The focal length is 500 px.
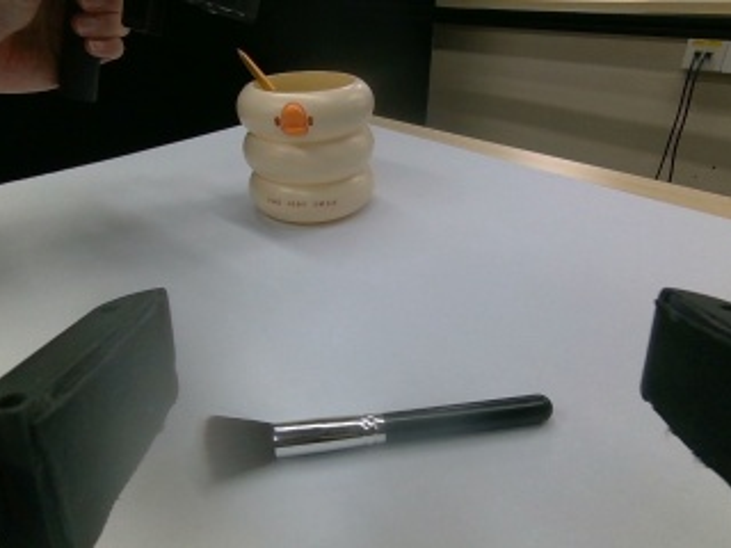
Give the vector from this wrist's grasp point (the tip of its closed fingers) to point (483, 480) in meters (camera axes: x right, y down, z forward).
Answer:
(0.037, 0.071, 0.078)

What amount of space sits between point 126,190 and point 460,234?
1.015 ft

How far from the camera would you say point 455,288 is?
0.986 ft

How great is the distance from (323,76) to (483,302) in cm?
23.2

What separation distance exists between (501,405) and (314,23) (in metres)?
1.027

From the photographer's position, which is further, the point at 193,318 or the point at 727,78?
the point at 727,78

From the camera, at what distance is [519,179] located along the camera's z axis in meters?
0.446

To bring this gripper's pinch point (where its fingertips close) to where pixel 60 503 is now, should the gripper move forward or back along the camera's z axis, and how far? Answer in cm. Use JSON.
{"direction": "back", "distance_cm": 5.4}

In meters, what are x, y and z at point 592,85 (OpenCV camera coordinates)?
(0.632, -0.524, 1.372)

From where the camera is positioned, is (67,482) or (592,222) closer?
(67,482)

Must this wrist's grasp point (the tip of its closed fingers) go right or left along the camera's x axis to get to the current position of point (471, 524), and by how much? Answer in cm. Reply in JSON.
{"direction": "right", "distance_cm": 2.9}

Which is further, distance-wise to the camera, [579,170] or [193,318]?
[579,170]

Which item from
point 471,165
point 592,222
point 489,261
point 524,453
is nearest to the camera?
point 524,453

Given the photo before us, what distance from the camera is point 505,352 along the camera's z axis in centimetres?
25.1

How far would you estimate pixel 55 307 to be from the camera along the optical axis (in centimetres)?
30.0

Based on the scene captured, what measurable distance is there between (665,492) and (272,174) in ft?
0.972

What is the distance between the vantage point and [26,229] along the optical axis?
39.5cm

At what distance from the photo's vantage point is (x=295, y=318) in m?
0.281

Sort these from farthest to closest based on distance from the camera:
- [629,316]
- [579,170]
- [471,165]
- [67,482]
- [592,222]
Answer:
[579,170], [471,165], [592,222], [629,316], [67,482]

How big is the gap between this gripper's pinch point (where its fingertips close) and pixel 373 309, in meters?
0.175

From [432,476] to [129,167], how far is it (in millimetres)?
459

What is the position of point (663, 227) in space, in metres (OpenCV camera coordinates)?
(0.216, -0.034, 0.358)

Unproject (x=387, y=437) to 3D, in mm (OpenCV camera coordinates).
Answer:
(9, 67, 202)

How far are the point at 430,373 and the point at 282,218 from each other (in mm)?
190

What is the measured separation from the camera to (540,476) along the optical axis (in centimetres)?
19.0

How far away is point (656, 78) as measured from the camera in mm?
1267

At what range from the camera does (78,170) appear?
0.512 m
